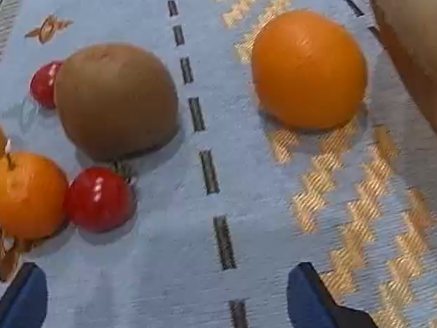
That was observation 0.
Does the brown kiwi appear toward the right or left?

Left

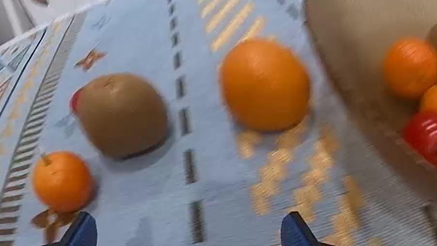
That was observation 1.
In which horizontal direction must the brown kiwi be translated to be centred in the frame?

Right

